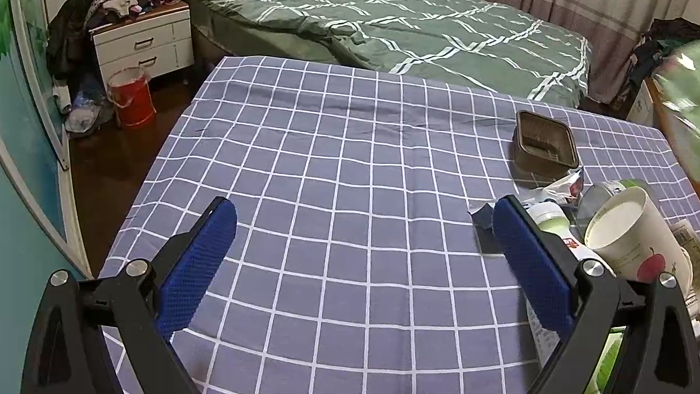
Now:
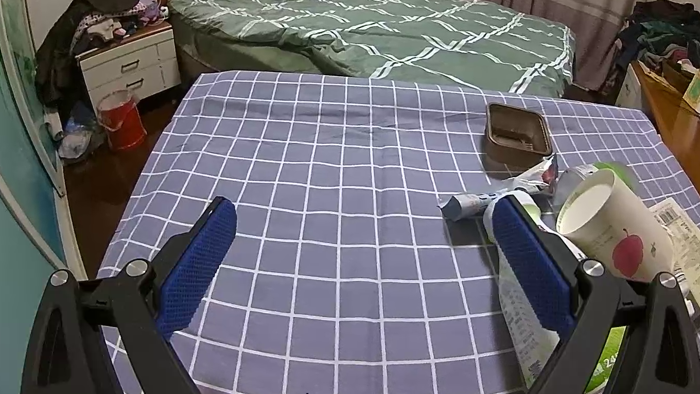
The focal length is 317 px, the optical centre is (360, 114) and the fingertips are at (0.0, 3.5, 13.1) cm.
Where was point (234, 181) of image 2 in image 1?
[258, 172]
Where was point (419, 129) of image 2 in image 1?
[449, 131]
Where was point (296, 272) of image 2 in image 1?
[325, 274]
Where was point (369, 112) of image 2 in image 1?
[400, 109]
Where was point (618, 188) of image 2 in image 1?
[649, 208]
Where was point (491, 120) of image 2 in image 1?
[521, 127]
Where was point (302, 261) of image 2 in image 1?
[331, 263]
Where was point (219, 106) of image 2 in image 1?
[243, 91]
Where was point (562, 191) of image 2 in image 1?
[586, 205]
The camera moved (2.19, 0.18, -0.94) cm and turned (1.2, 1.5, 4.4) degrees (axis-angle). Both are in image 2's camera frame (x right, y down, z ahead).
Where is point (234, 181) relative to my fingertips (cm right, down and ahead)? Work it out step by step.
Same point in image 1: (258, 172)
Lens distortion: too large to triangulate
Depth: about 24.1 cm
Right of the camera: about -10.3 cm
Down from the camera: about 5.4 cm
Offset = (right, down, depth) - fingertips = (-10.3, 5.4, 24.1) - (0.0, 3.5, 13.1) = (-10.3, 1.9, 11.0) cm
Between the fingers? no
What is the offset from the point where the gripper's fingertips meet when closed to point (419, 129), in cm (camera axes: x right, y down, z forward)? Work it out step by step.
Same point in image 1: (449, 131)
Lens distortion: too large to triangulate
Depth: about 31.8 cm
Right of the camera = (x - centre x) * depth / focal length = (419 - 360) * 31.8 / 317 = 5.9 cm
Down from the camera = (y - centre y) * depth / focal length = (129 - 114) * 31.8 / 317 = 1.5 cm
Offset = (right, down, depth) - fingertips = (5.9, 1.5, 31.8) - (0.0, 3.5, 13.1) = (5.9, -2.0, 18.7) cm
Between the fingers? no
